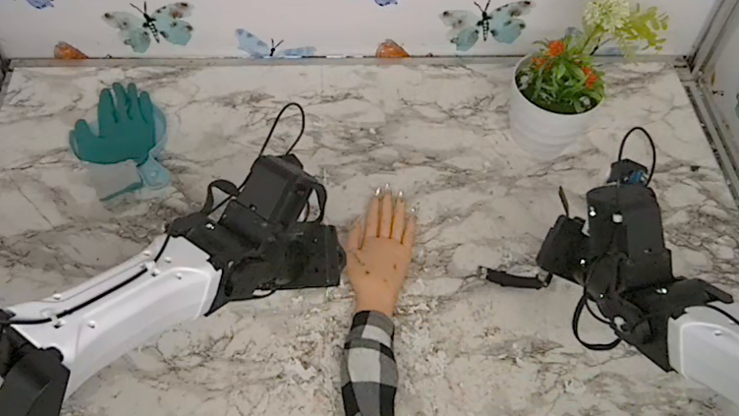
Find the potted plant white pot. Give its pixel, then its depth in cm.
(559, 84), 99.8 cm
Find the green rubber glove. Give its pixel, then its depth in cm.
(133, 126), 114.1 cm
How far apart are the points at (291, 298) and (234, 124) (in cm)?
31.2
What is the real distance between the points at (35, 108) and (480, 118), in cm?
70.3
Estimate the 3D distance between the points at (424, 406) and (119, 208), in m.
0.493
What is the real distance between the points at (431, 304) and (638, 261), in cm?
32.7
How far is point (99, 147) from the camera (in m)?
1.116
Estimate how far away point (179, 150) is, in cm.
112.9
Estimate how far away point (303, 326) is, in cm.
93.9
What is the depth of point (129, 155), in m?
1.078
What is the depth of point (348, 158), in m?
1.119
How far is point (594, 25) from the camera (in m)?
1.045
